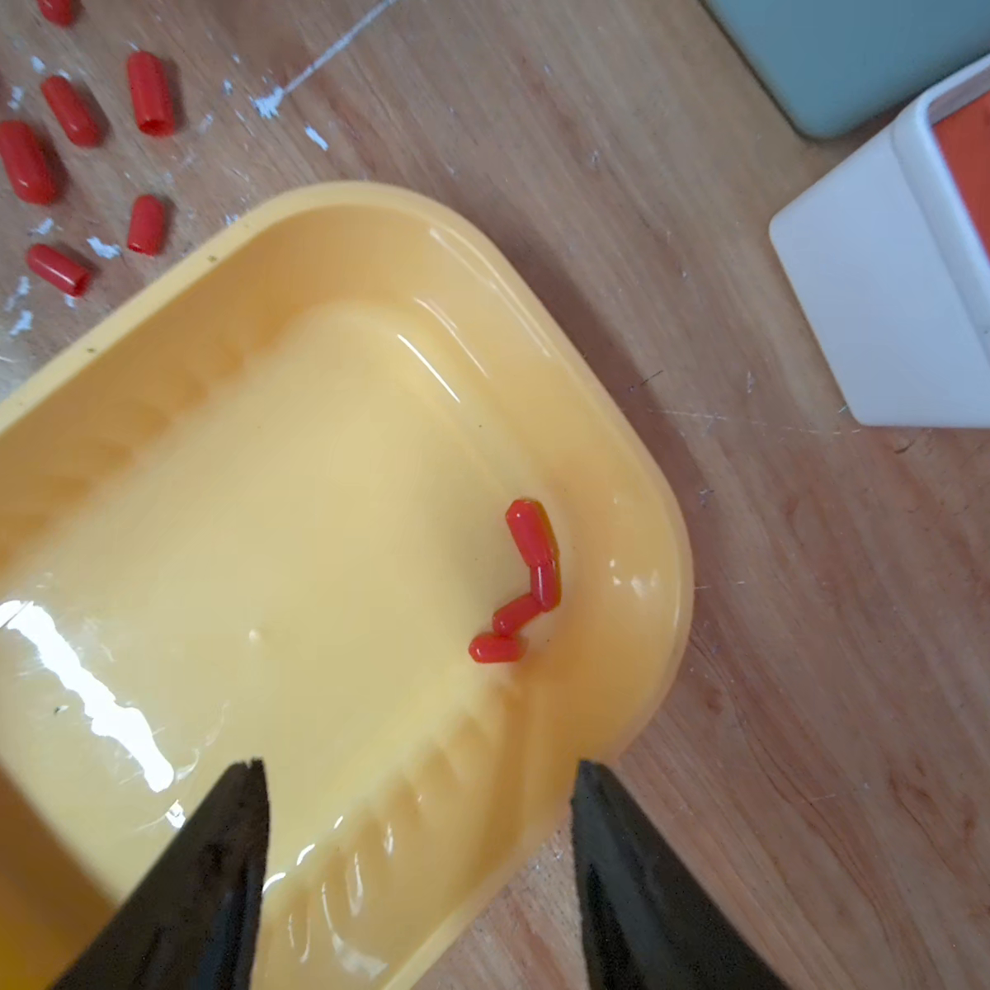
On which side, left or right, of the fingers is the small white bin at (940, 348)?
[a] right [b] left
a
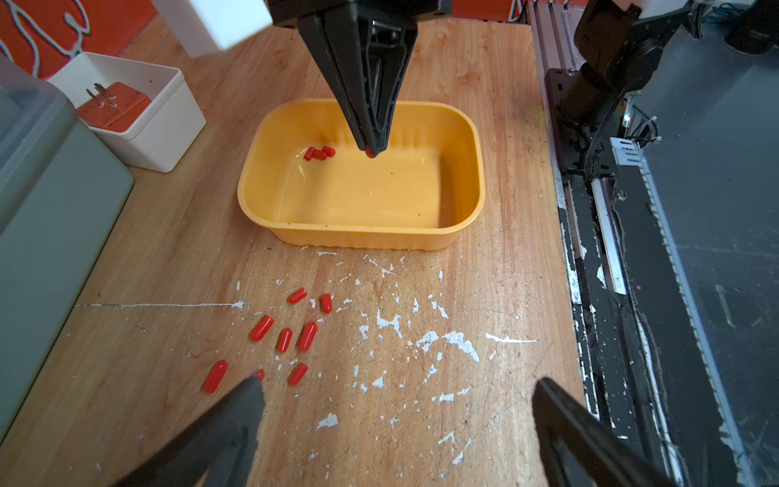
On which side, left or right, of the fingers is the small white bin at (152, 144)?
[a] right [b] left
b
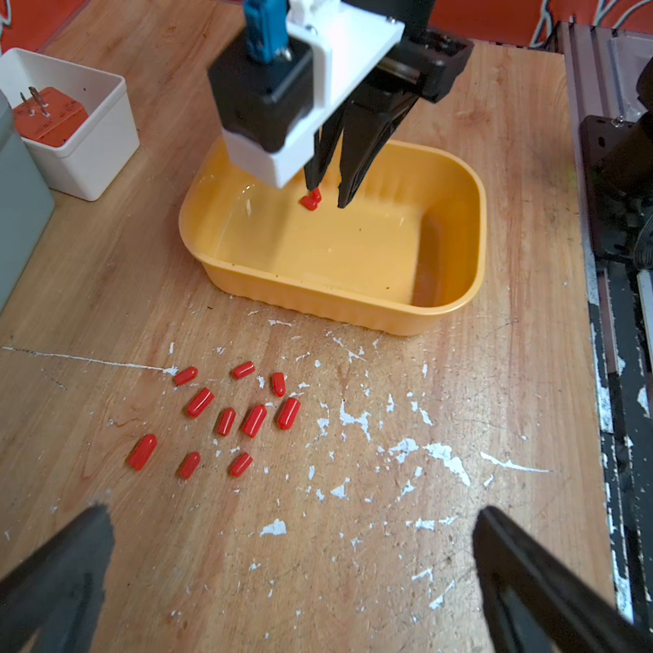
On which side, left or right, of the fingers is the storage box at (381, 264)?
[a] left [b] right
b
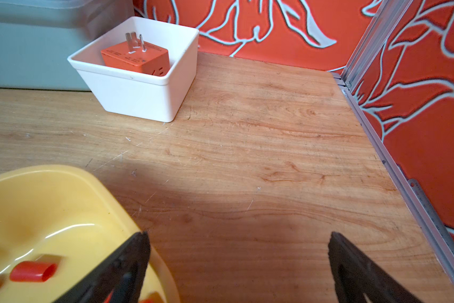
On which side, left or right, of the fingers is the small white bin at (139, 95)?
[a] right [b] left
b
